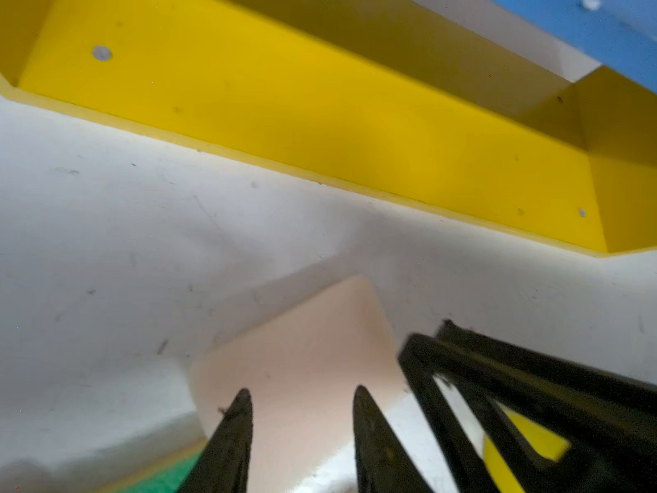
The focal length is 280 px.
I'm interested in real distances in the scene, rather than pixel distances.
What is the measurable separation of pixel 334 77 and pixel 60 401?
25.1cm

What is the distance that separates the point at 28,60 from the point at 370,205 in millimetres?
223

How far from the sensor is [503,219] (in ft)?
0.85

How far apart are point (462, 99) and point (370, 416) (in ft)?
0.92

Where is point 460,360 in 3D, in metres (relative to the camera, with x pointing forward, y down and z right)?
(0.108, 0.039, 0.048)

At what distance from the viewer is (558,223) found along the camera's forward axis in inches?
11.39

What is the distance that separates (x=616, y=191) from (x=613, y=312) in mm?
115

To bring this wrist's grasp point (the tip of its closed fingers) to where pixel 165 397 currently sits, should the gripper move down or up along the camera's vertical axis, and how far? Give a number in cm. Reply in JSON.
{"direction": "down", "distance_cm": 2.6}

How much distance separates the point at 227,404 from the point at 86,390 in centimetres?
6.9

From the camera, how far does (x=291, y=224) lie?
189 millimetres

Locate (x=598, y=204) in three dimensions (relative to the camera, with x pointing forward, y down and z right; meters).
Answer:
(0.321, -0.041, 0.282)

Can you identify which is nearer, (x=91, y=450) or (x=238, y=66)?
(x=91, y=450)

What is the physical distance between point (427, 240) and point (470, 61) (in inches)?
7.35

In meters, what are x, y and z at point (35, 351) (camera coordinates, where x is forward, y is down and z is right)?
(0.121, 0.048, -0.142)

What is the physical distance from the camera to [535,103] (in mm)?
319

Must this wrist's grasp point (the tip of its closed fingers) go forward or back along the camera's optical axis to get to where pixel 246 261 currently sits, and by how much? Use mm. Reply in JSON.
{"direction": "forward", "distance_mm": 77}

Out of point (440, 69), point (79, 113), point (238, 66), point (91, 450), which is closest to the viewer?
point (91, 450)

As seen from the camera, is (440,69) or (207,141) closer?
(207,141)

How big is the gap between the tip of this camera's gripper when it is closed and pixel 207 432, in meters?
0.09

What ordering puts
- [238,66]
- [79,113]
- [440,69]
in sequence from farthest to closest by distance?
[440,69], [238,66], [79,113]

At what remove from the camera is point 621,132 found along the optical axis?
0.31 meters

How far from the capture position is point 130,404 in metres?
0.13

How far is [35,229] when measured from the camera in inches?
5.09

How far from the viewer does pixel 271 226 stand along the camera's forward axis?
183 millimetres

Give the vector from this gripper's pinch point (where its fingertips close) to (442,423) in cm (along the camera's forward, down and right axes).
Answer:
(1.4, 1.3, 5.2)

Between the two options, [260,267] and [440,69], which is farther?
[440,69]

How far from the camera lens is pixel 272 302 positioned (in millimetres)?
173
